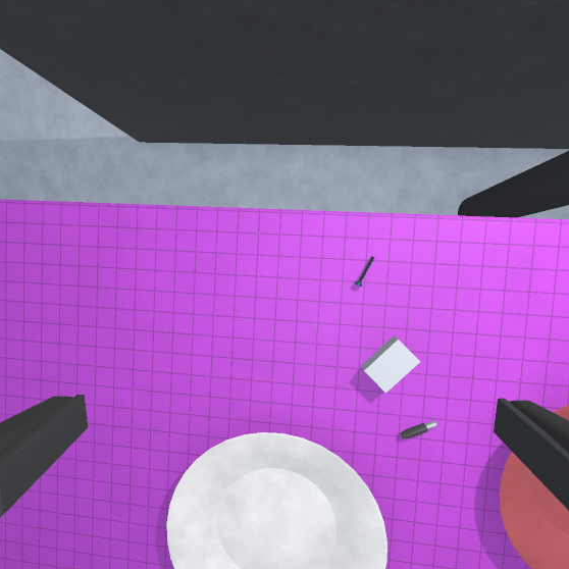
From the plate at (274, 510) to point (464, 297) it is 0.289 m.
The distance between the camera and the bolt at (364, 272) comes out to 0.331 m.
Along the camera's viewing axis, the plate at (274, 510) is 0.356 m out.
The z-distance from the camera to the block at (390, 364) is 0.320 m.
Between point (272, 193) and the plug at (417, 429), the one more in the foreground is the plug at (417, 429).
